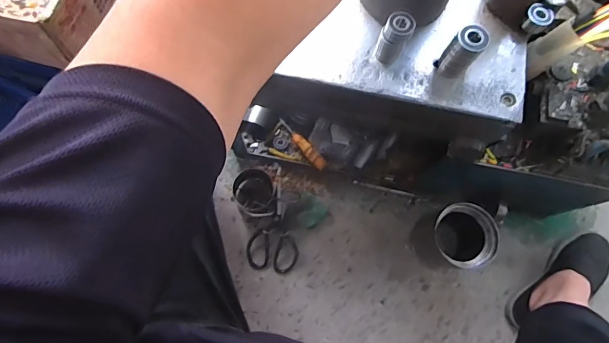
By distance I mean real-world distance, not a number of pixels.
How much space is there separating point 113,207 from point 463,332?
91.0 cm

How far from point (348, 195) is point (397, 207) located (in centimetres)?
11.8

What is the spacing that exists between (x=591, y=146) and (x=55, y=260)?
726 millimetres

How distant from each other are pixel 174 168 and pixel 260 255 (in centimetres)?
76.5

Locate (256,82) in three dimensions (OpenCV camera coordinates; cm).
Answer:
(-2.8, -5.1, 23.2)

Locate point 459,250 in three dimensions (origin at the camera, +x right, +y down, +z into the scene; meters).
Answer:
(0.350, 0.178, 0.946)

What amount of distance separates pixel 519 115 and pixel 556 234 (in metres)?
0.56

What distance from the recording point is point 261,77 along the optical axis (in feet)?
0.78

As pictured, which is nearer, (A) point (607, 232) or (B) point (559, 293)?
(B) point (559, 293)

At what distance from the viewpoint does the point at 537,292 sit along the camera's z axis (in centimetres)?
86.9

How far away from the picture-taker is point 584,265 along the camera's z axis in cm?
87.6

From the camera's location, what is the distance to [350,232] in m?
0.95

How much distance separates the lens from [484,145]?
63.3 cm

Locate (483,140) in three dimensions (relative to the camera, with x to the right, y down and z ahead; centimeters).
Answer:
(27.2, -4.8, 62.3)

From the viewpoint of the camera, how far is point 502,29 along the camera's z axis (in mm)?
579

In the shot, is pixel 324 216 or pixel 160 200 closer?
pixel 160 200

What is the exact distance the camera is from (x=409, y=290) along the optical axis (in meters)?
0.91

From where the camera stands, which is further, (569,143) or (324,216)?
(324,216)

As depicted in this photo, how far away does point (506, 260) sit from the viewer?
3.118 feet

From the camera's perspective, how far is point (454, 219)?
948 mm

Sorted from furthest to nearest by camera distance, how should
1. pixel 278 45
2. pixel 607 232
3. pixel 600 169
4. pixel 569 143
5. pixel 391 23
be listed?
1. pixel 607 232
2. pixel 600 169
3. pixel 569 143
4. pixel 391 23
5. pixel 278 45

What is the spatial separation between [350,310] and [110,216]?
0.82 meters

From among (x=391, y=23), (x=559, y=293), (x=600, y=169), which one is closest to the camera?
(x=391, y=23)
